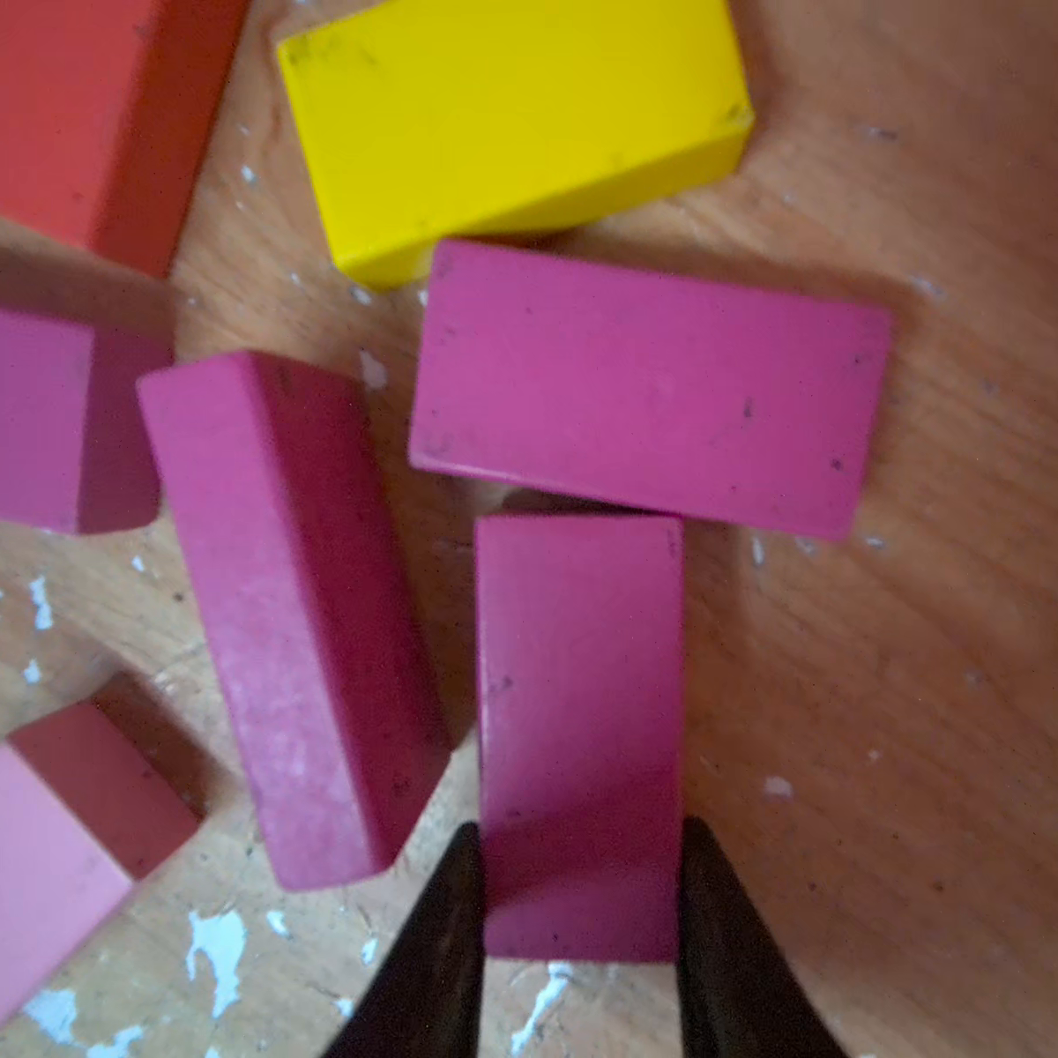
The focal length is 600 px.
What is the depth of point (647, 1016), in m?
0.103
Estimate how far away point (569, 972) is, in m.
0.103
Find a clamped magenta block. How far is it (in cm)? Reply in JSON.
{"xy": [578, 697], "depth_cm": 8.2}
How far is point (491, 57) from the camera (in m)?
0.079
